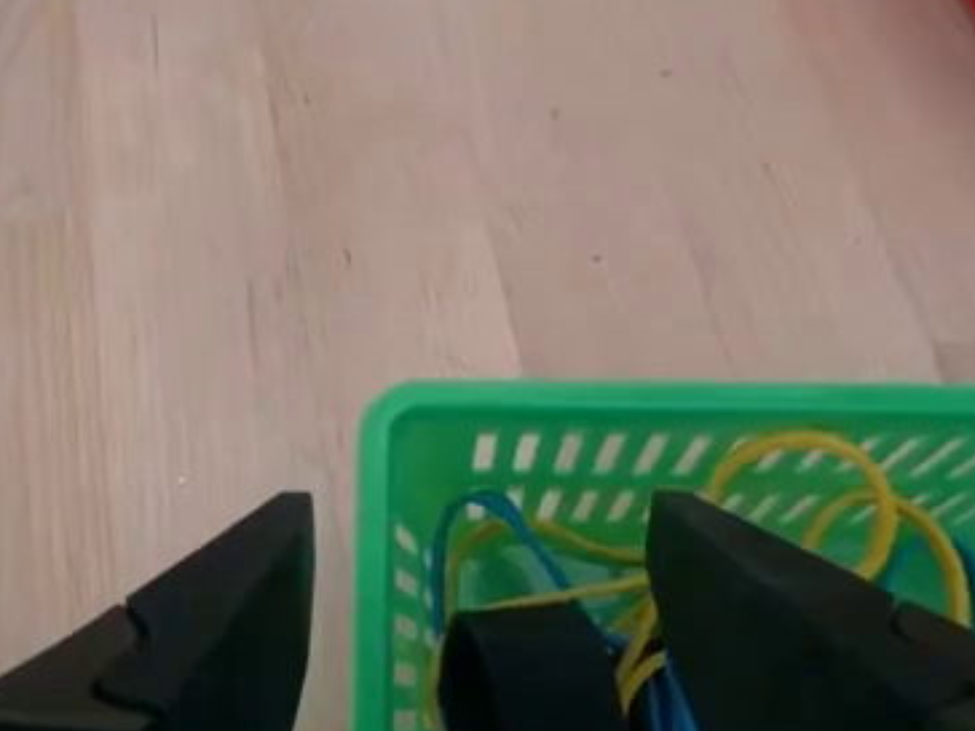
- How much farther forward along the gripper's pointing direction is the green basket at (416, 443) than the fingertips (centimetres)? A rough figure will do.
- Approx. 3 cm.
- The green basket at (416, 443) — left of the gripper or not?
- yes
